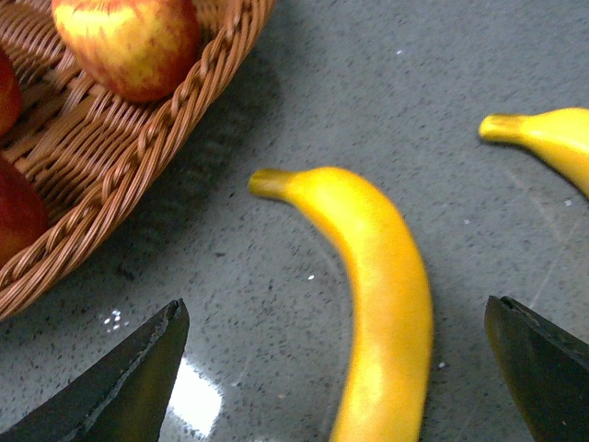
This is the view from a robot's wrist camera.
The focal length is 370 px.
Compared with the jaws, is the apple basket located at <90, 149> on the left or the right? Pretty sure it's left.
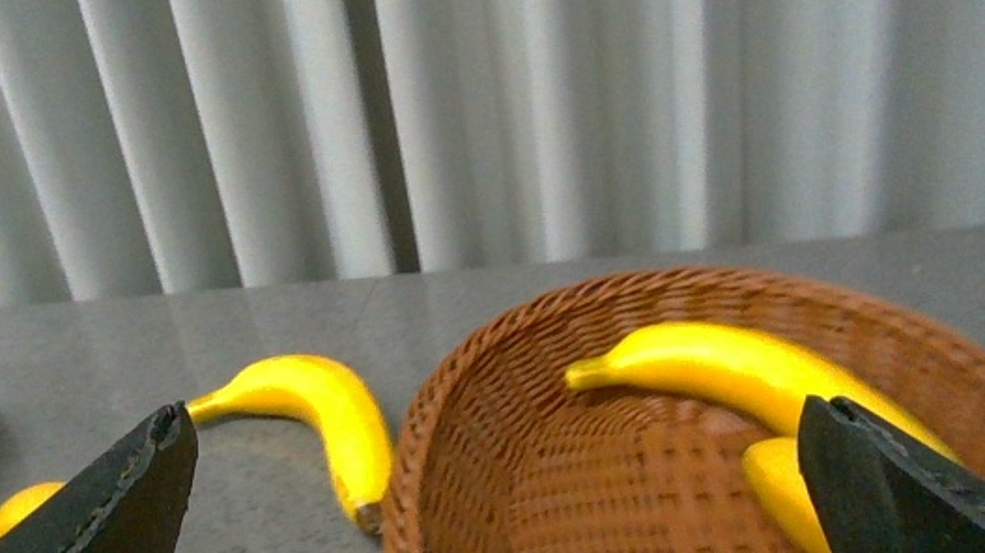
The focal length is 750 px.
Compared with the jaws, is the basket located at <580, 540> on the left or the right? Pretty sure it's right.
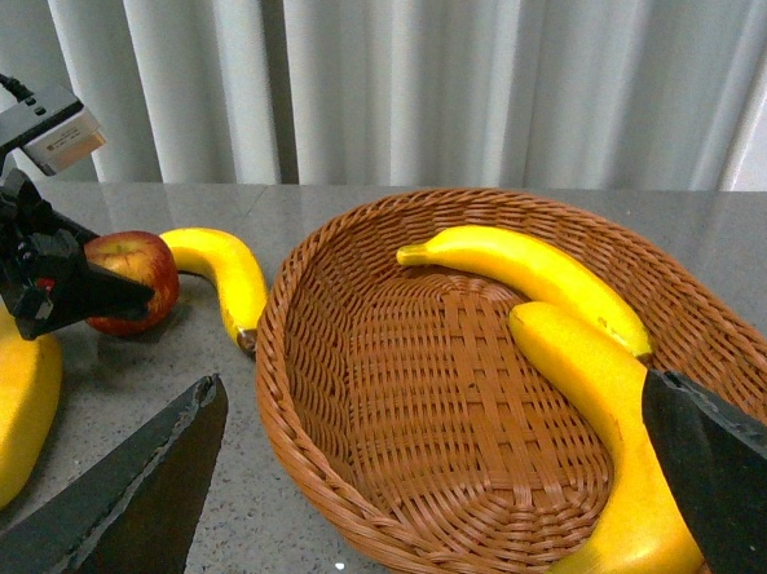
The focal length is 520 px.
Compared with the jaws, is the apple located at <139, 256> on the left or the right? Pretty sure it's left.
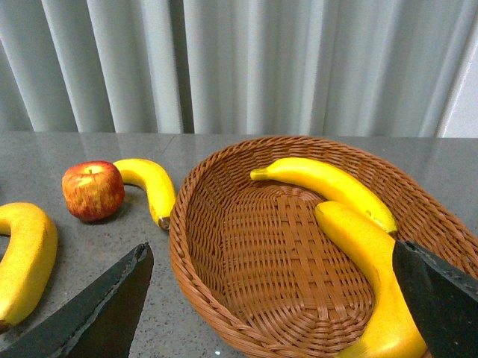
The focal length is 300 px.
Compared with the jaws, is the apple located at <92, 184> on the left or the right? Pretty sure it's left.
